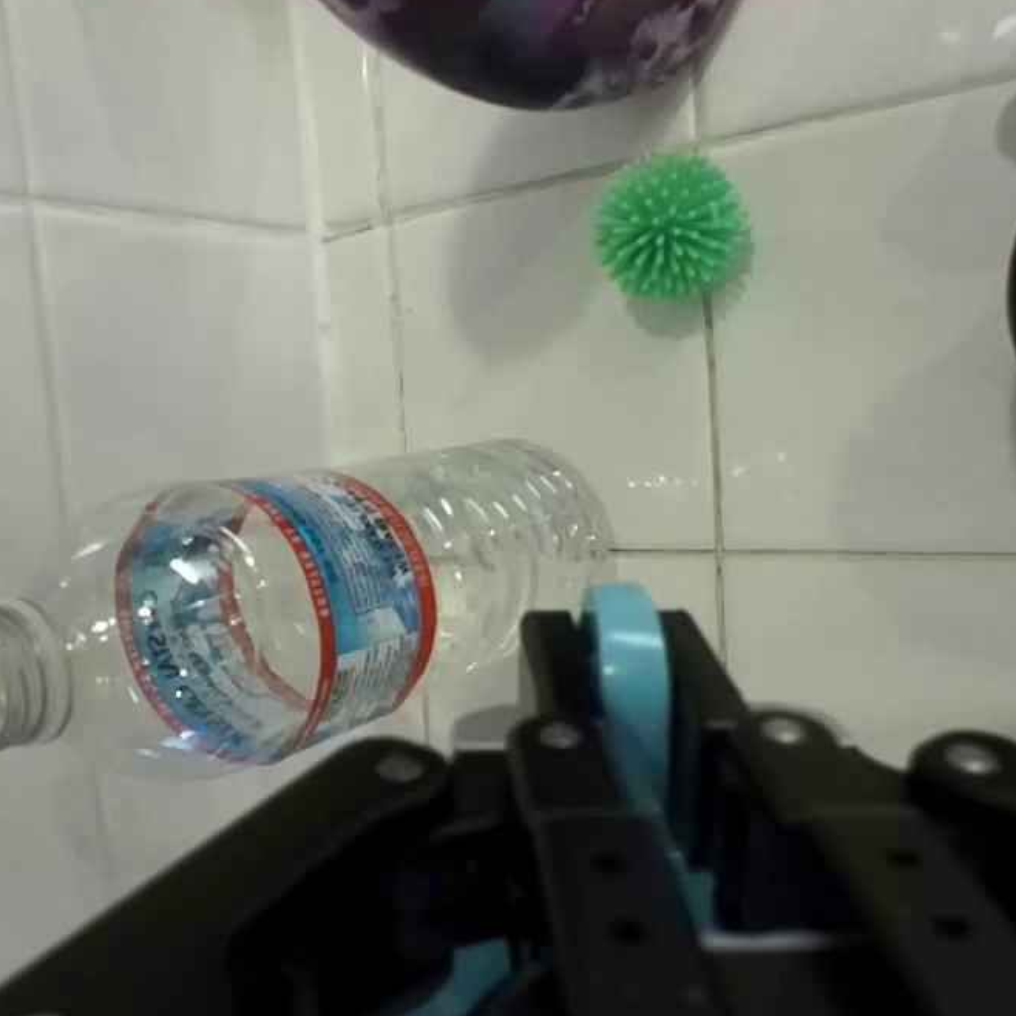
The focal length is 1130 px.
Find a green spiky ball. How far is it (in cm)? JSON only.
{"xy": [670, 226], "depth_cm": 28.9}
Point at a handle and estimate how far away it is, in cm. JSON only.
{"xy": [635, 687], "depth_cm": 14.9}
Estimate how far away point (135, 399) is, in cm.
34.0
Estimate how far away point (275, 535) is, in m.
0.239
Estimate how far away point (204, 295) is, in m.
0.361
